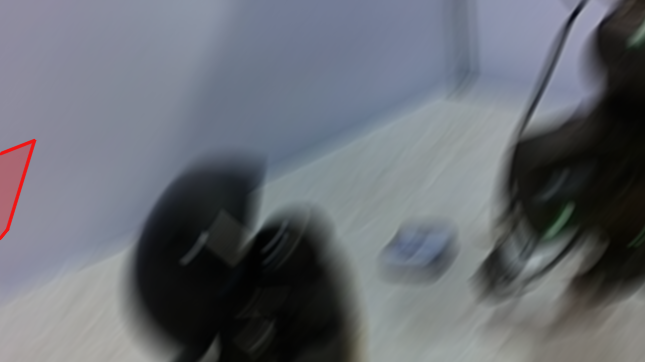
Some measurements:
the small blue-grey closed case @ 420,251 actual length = 63 mm
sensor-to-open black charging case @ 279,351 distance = 71 mm
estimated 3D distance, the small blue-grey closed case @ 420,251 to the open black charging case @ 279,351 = 459 mm
